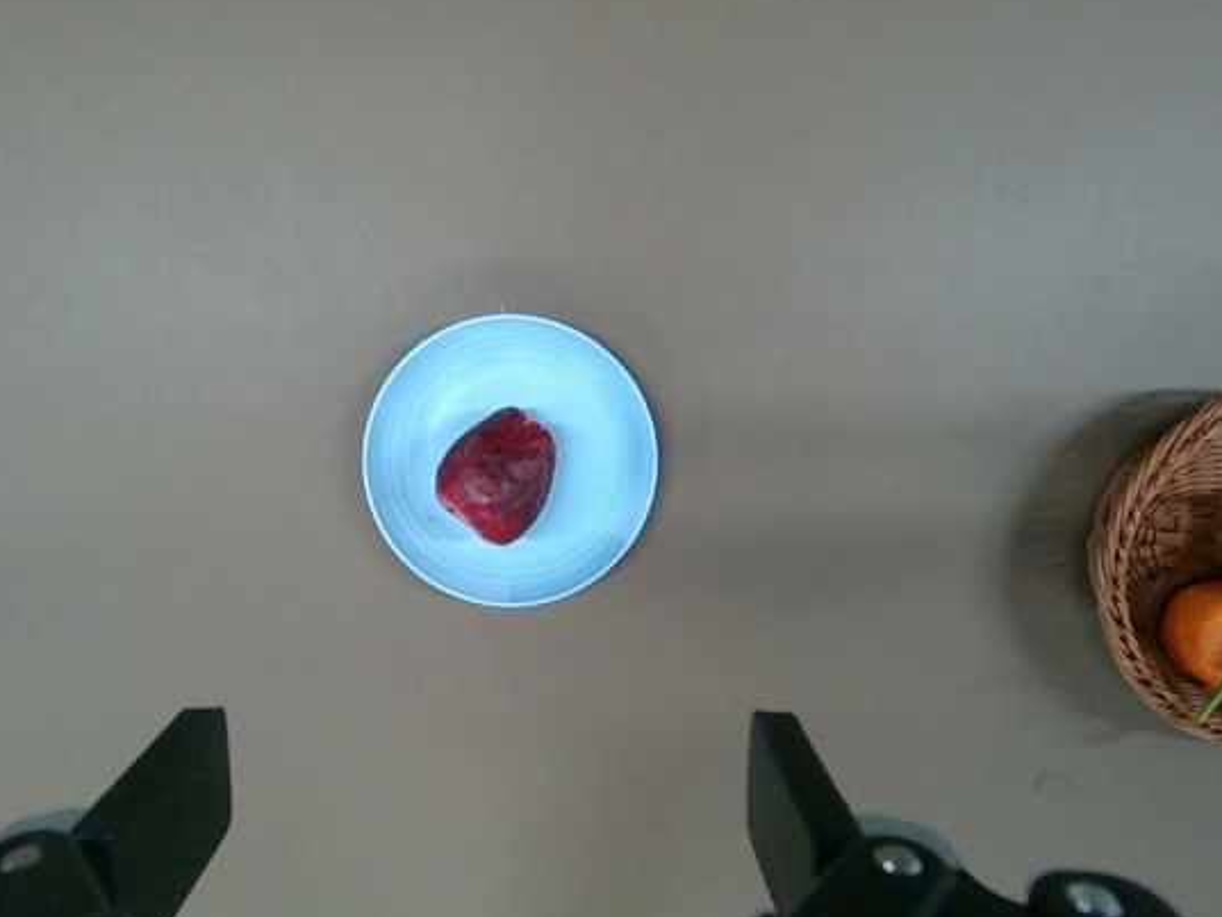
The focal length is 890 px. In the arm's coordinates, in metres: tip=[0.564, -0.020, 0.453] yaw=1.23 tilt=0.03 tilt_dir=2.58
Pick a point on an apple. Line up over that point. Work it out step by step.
Apple: pixel (499, 474)
Going straight down, the gripper lands at: (524, 497)
Offset right in the picture ≈ -0.015 m
Offset up in the picture ≈ 0.015 m
Picture right, in the arm's axes = (cos(yaw), sin(yaw)) = (cos(1.23), sin(1.23)) = (0.334, 0.942)
Picture up, in the arm's axes = (-sin(yaw), cos(yaw)) = (-0.942, 0.334)
Move = offset right × picture right + offset up × picture up = -0.015 × (0.334, 0.942) + 0.015 × (-0.942, 0.334) = (-0.019, -0.009) m
Goal = tip + move = (0.564, -0.020) + (-0.019, -0.009) = (0.545, -0.029) m
Length of the move = √((-0.019)² + (-0.009)²) = 0.021 m
Lined up already (within 0.02 m)? 0.021 ≥ 0.02, so no
